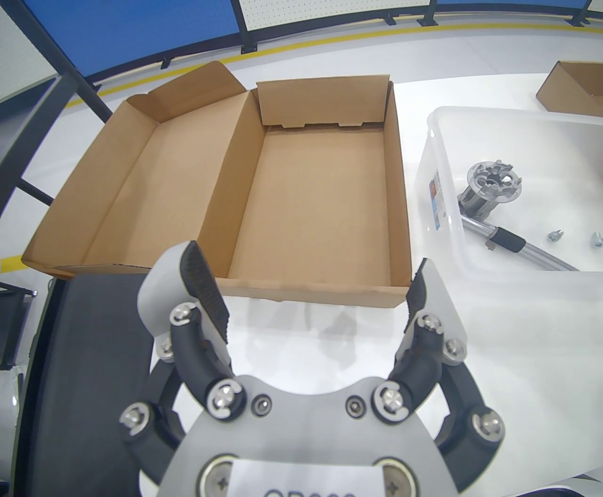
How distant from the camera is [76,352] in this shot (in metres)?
0.282

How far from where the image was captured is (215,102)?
1.193ft

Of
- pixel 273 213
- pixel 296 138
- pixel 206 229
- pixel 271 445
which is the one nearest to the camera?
pixel 271 445

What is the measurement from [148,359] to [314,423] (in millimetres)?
292

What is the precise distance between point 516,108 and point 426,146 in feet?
0.897

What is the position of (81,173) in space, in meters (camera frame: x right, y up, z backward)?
(-0.314, 0.112, -0.311)

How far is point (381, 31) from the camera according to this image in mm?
1459

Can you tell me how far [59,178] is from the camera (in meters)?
1.069

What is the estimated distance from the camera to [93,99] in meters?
0.345

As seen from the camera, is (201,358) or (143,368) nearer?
(201,358)

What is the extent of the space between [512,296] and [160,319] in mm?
333

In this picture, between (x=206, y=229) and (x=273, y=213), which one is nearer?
(x=206, y=229)

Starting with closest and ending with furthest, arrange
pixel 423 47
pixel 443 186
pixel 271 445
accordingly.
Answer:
pixel 271 445, pixel 443 186, pixel 423 47

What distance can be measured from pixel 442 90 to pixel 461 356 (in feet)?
1.629

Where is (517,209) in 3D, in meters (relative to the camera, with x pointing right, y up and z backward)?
(0.292, 0.054, -0.280)

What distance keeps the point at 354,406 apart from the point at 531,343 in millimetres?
284

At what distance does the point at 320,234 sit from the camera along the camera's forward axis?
30.5 centimetres

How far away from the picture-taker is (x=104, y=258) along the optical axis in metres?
0.290

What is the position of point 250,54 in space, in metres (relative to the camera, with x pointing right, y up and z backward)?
(-0.341, 1.482, -1.632)

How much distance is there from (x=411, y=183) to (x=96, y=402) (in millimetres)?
496

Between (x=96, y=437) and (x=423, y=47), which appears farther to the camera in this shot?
(x=423, y=47)

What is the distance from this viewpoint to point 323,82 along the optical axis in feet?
1.064

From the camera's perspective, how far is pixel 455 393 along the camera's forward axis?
7.3cm
